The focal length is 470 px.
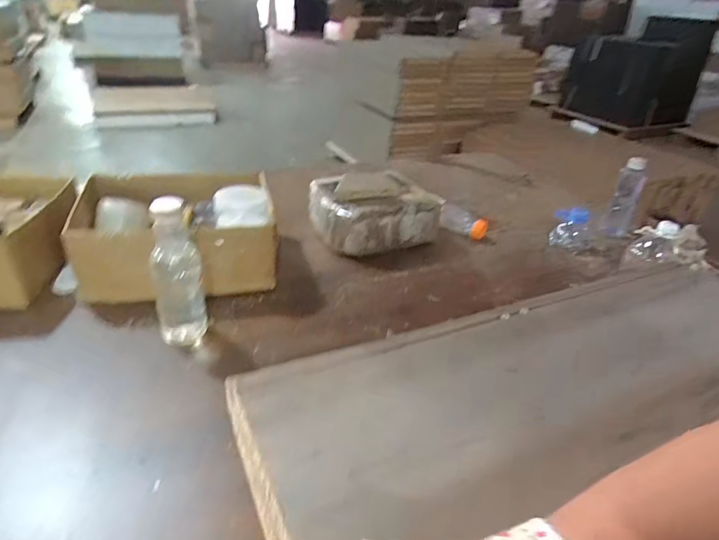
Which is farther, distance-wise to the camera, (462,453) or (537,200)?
(537,200)

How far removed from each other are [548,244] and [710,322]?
43.5cm

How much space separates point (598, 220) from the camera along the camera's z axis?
100.5 centimetres

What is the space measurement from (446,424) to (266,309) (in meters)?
0.428

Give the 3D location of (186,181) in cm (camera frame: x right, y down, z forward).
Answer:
(-32.2, -16.4, 87.6)

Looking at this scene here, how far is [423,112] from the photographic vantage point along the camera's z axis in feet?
8.545

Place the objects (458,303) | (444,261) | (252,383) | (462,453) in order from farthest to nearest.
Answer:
1. (444,261)
2. (458,303)
3. (252,383)
4. (462,453)

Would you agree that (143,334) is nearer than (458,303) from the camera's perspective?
Yes

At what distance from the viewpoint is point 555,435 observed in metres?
0.441

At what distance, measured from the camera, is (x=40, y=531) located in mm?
445

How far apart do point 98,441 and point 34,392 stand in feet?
0.391

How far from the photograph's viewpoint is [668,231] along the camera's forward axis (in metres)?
0.846

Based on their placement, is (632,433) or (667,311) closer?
(632,433)

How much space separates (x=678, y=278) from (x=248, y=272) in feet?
2.139

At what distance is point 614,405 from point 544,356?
0.275 ft

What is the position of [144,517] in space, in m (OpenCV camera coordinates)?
(-0.210, 0.243, 0.463)

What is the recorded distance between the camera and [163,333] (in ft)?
2.221

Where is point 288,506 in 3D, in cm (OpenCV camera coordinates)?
(-5.5, 18.1, 36.3)

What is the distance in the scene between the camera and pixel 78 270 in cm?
70.3

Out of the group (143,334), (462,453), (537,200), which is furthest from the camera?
(537,200)

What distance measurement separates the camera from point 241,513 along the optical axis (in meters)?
0.472

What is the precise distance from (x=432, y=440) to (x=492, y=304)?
0.451m

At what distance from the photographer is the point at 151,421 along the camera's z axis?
0.565 m
